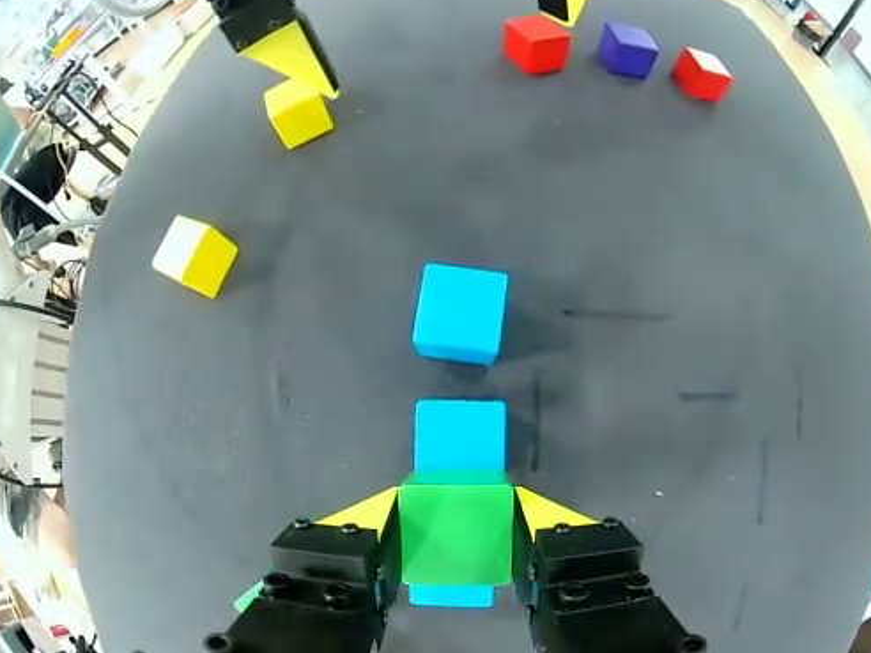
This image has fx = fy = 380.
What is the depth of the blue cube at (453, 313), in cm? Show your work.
Physical size ≈ 3.1 cm
Endpoints: (416, 308), (503, 320)
Apparent size = √((503 − 416)² + (320 − 308)²) = 88 px
Depth = focal length × physical size ÷ apparent size = 380 × 3.1 ÷ 88 = 13.4 cm
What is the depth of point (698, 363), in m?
0.156
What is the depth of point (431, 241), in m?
0.165
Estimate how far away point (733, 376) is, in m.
0.155
